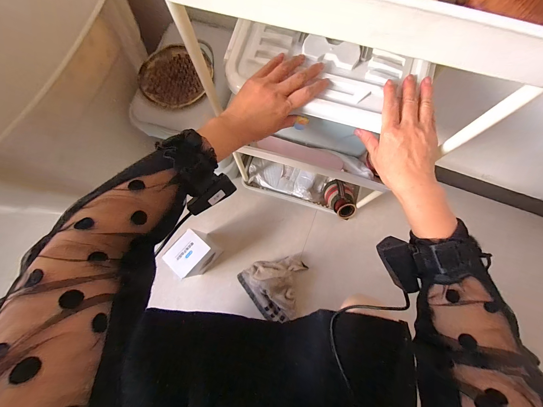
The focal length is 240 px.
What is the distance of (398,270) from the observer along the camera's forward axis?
0.300 meters

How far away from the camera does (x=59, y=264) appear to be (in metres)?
0.201

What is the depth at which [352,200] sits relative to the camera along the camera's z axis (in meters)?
0.668

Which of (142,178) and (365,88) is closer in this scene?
(142,178)

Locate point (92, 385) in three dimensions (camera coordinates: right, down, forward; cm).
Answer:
(-13.4, 13.5, 17.8)

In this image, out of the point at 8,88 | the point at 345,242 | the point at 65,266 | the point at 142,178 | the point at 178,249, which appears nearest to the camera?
the point at 65,266

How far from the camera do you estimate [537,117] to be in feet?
1.817

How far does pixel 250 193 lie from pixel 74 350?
2.062 feet

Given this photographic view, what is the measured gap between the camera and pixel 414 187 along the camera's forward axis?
29.2 centimetres

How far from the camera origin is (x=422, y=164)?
0.293 m

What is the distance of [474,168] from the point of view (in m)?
0.699

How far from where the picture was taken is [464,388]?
0.236 metres

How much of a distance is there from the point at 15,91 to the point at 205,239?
1.785 ft

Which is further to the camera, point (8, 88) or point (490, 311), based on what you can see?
point (8, 88)

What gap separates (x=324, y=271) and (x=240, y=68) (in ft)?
1.989

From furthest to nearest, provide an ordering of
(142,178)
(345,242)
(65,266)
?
(345,242)
(142,178)
(65,266)

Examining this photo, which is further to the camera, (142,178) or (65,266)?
(142,178)

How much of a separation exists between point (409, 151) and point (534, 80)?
0.125 m

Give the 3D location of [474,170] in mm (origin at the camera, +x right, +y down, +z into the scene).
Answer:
(596, -96, 701)

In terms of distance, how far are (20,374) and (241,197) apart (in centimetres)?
64.7

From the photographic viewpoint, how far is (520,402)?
0.704 feet

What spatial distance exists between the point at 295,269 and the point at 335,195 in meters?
0.250

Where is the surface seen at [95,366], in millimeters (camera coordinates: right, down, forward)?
(-136, 126, 184)
